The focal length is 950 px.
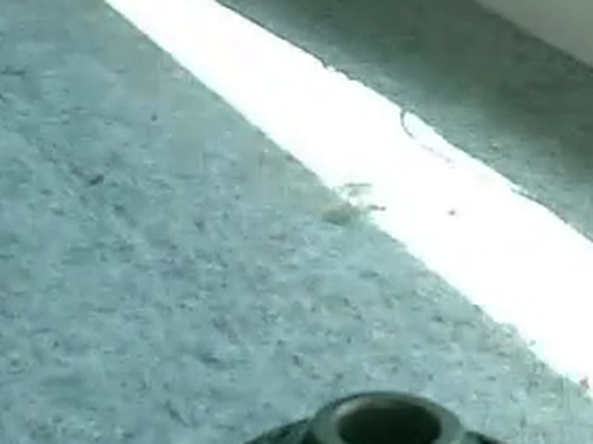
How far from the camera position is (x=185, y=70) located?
464mm

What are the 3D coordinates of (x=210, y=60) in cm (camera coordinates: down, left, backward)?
(-7.8, 4.0, -47.5)

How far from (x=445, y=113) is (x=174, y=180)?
0.145 m

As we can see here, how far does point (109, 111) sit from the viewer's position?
1.402 feet

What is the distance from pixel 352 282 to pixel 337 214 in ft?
0.141

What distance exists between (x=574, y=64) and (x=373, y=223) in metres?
0.213

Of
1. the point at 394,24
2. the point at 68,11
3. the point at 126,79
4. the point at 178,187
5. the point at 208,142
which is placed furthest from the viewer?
the point at 394,24

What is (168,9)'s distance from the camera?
0.516 metres

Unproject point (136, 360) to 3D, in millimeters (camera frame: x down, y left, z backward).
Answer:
(44, 50, -309)

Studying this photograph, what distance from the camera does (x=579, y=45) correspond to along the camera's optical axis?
534mm

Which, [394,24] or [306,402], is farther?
[394,24]

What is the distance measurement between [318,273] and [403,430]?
23.2 centimetres

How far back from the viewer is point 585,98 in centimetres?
49.7

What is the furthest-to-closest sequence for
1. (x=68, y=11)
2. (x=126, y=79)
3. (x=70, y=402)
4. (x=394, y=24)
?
(x=394, y=24) → (x=68, y=11) → (x=126, y=79) → (x=70, y=402)

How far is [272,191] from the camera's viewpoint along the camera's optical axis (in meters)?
0.393

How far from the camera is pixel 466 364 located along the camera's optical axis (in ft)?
1.056

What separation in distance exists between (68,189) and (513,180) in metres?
0.187

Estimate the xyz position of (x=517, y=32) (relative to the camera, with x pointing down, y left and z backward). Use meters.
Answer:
(-0.111, -0.128, -0.551)

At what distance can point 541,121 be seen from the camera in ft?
1.543

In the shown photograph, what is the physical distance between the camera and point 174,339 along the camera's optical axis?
31.9cm

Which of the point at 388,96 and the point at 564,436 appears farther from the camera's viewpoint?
the point at 388,96

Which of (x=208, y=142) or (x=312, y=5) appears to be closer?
(x=208, y=142)
